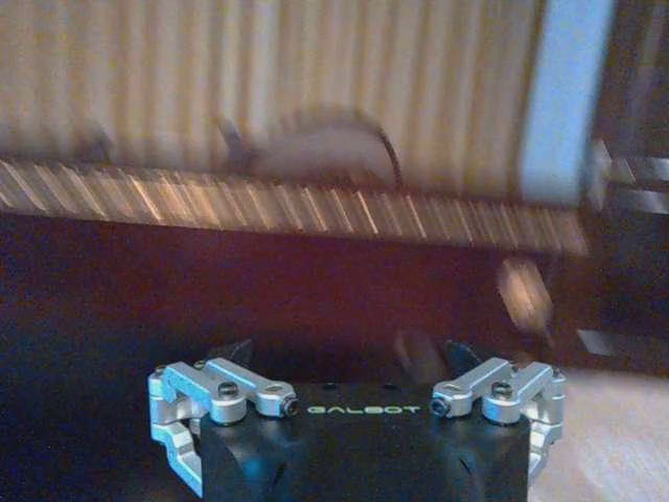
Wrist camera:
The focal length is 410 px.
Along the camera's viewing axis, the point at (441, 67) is 1.87 m out.
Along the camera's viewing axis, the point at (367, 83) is 1.86 m out.
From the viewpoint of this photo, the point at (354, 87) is 1.86 m away.
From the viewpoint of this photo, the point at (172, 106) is 1.82 m away.
